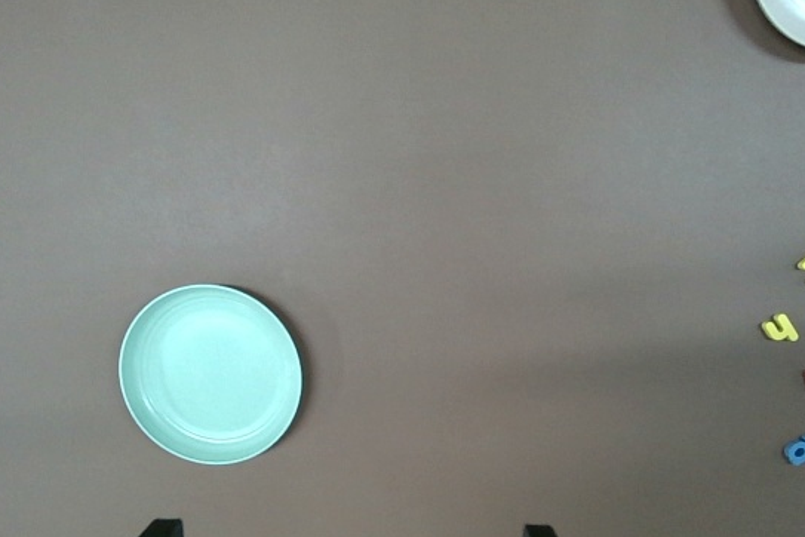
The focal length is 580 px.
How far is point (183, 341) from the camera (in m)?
0.631
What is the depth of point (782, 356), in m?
0.615
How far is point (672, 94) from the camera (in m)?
0.572
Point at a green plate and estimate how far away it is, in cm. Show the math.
Location: (212, 374)
Edge pixels: (144, 307), (277, 441)
Size in pixels = sqrt((277 - 144)**2 + (441 - 307)**2) = 189 px
True size ~ 20.1 cm
Distance from the camera = focal length * true size / size in pixels = 580 * 20.1 / 189 = 61.7 cm
